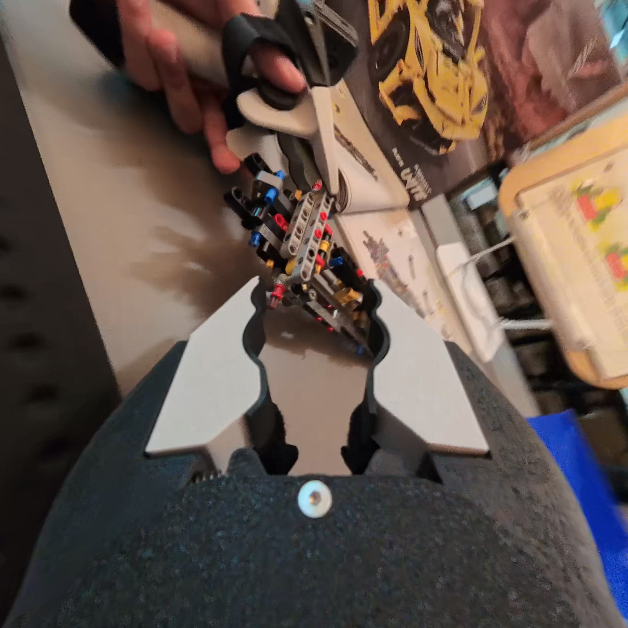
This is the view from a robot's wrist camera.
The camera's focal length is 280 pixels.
Input: Is the surface at (260, 423) farther from the camera than the surface at (611, 200), or is it the other way around?
Output: surface at (611, 200)
Input: Is the surface at (469, 121) located more distant from the camera compared to the surface at (350, 471)?
Output: yep
Input: Can you tell how far the surface at (130, 12) is from the camera? Measure in cm. No need to be exact. Digits only.
Output: 14
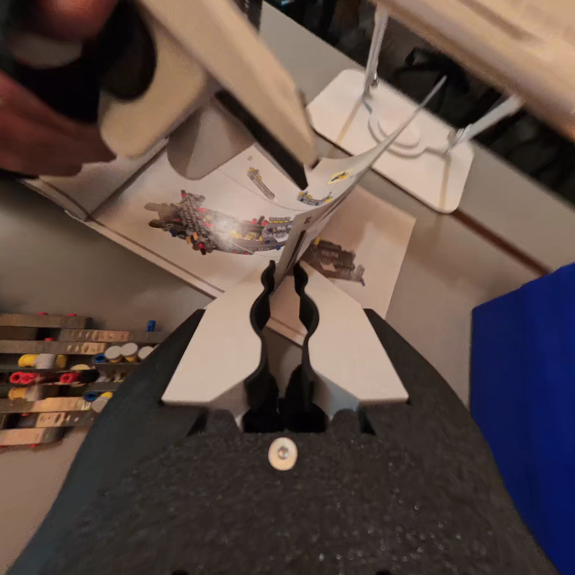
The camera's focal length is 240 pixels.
Input: Is the surface at (191, 339) farther from the camera than the surface at (398, 67), or is it the other way around?
Output: surface at (398, 67)
Input: Is the surface at (364, 5) located more distant from the camera compared to the surface at (501, 475)?
Output: yep
Input: Can you tell how far the surface at (278, 180) is from the camera? Measure in cm. No need to be exact. Digits only.
Output: 25
